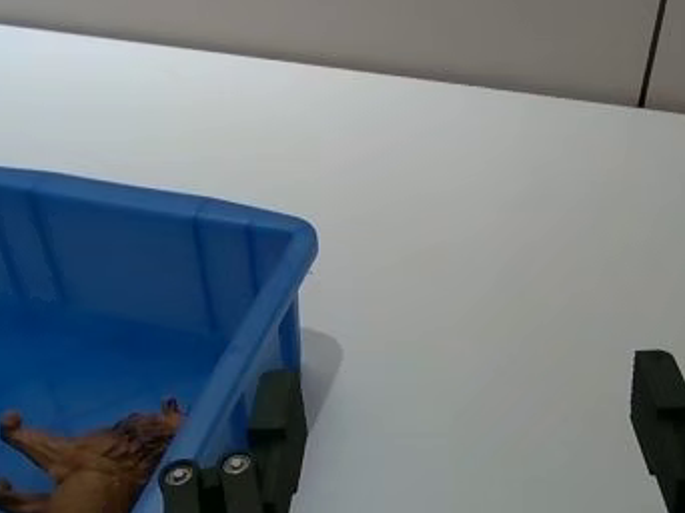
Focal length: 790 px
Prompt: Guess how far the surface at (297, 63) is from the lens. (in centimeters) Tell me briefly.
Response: About 57.4 cm.

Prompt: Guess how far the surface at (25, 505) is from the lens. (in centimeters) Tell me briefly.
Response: About 29.3 cm.

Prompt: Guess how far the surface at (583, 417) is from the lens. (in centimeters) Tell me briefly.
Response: About 33.5 cm.

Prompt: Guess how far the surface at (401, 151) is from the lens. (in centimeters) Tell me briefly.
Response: About 48.5 cm.

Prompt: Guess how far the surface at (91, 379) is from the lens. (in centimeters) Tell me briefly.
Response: About 35.6 cm.

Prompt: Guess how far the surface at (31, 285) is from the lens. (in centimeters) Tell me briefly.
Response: About 38.2 cm.

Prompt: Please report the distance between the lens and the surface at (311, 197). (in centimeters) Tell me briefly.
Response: 45.5 cm or so.

